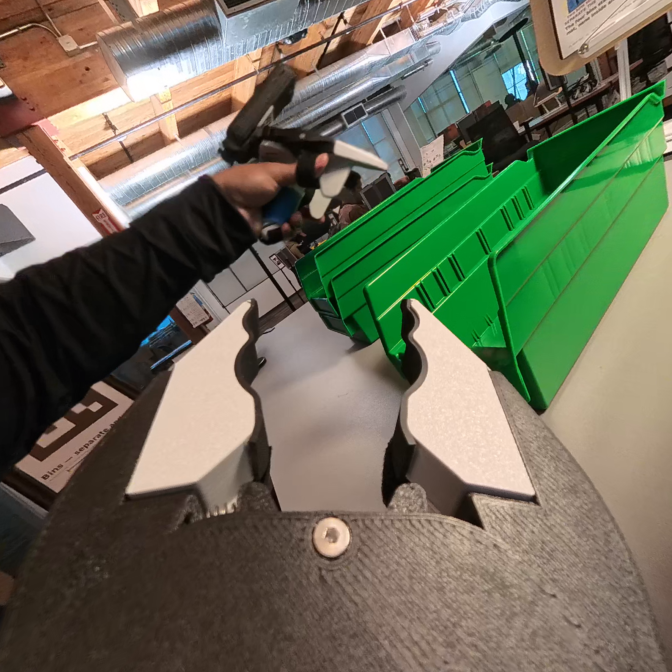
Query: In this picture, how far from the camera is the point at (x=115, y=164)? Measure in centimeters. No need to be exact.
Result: 441 centimeters
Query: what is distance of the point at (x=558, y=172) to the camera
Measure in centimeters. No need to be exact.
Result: 32 centimeters
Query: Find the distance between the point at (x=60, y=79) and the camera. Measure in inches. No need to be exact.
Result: 93 inches
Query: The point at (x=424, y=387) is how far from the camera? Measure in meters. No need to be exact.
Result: 0.09 meters
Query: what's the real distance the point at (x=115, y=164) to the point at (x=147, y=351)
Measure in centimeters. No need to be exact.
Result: 281 centimeters
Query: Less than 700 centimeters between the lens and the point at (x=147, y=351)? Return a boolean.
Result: True
